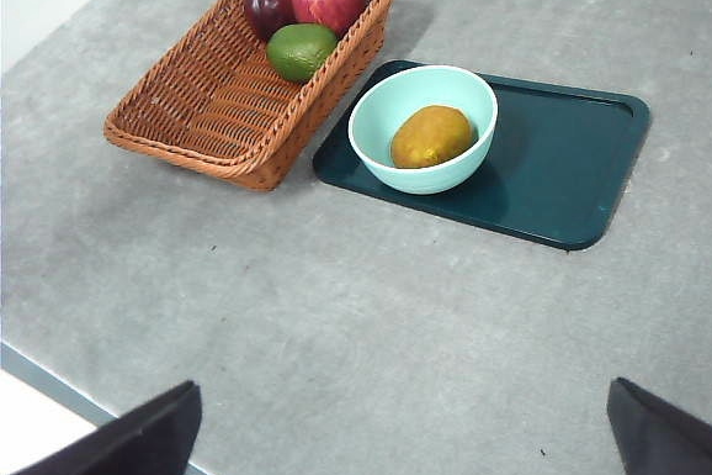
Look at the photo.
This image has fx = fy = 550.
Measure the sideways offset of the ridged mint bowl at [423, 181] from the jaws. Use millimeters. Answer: right 14 mm
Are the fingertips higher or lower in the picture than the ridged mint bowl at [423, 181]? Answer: lower
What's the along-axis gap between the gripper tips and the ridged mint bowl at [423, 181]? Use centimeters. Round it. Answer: 31 cm
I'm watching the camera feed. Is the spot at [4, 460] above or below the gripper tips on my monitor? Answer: below
